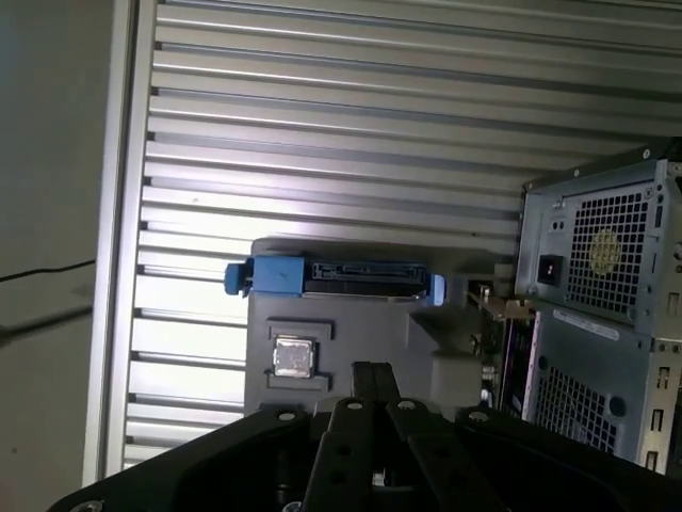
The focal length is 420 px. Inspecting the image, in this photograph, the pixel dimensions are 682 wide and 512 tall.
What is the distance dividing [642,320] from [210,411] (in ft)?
1.117

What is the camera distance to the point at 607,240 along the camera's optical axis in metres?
0.273

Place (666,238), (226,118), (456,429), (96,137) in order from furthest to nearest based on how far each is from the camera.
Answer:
(96,137), (226,118), (666,238), (456,429)

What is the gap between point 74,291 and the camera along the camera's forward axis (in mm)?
1163

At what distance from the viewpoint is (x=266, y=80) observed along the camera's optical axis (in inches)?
14.53

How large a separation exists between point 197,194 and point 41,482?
131.1 centimetres

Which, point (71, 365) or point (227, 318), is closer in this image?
point (227, 318)

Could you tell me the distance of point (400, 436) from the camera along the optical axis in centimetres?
10.0

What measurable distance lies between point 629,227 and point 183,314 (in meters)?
0.351

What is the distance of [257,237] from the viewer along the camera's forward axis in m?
0.377

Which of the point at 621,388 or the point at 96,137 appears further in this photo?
the point at 96,137

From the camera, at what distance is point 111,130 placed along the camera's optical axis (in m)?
0.367

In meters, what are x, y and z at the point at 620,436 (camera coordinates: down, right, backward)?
(0.095, 0.151, -0.225)

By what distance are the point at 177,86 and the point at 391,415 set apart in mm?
359

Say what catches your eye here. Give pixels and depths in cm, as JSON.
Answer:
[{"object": "holder", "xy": [352, 332], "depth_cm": 37.4}]

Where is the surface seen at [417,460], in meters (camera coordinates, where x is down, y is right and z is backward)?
(0.041, 0.015, -0.086)

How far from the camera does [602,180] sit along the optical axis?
276mm

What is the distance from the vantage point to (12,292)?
1155 millimetres
